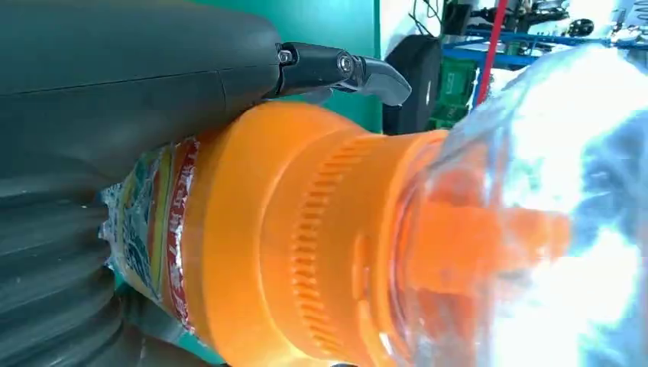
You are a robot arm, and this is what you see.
Could you estimate how far the spot at <297, 35> is from the camera, in centimetres? No need to be exact. 51 centimeters
camera distance: the spot at <401, 129> less than the spot at <367, 51>? no
Estimate the true distance between the spot at <297, 35> and the spot at <401, 129>. In centimetres, please. No need to be exact. 48 centimeters
